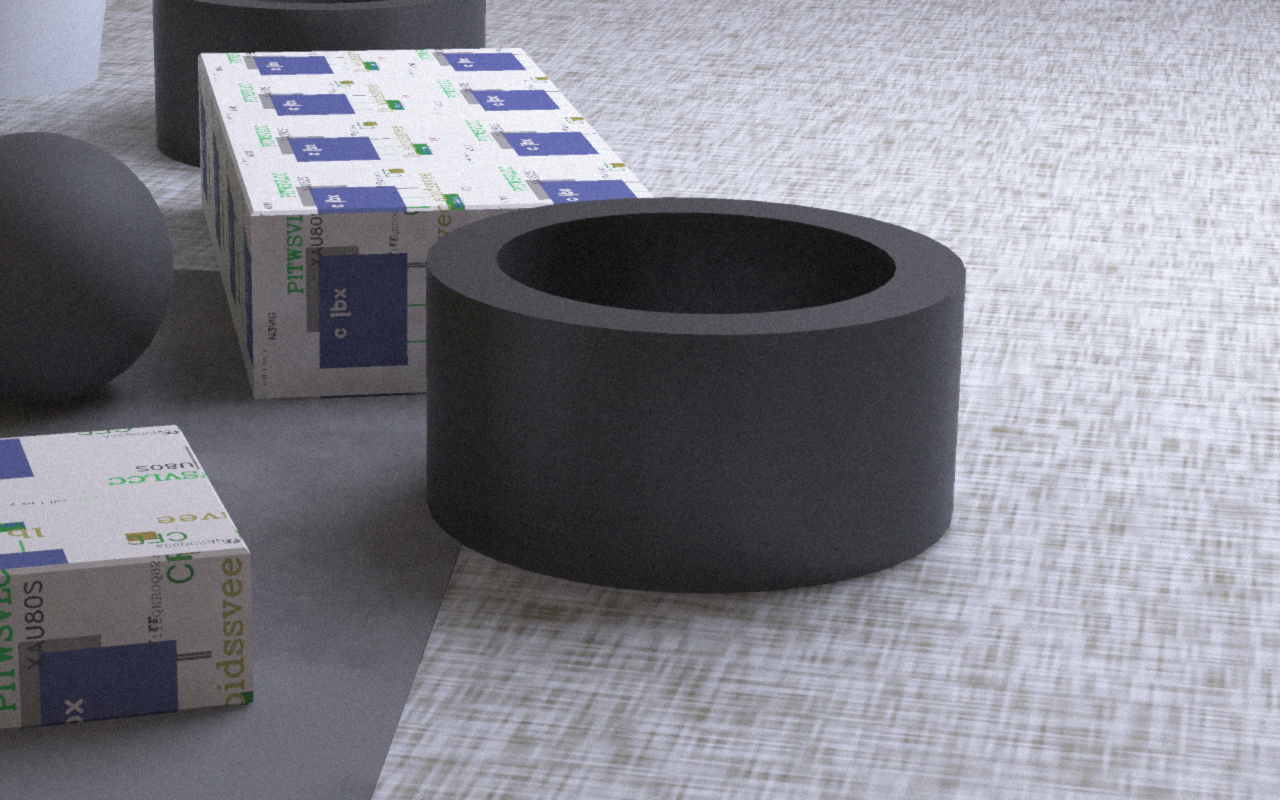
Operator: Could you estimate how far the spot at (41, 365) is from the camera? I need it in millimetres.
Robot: 599 mm
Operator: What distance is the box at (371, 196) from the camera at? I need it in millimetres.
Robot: 628 mm
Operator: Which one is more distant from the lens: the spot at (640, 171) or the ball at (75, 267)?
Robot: the spot at (640, 171)
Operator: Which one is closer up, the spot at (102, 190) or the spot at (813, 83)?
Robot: the spot at (102, 190)
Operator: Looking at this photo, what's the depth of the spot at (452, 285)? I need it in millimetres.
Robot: 536 mm
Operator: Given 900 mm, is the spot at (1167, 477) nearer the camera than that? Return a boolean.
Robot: true
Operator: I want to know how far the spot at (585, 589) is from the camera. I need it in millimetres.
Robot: 525 mm
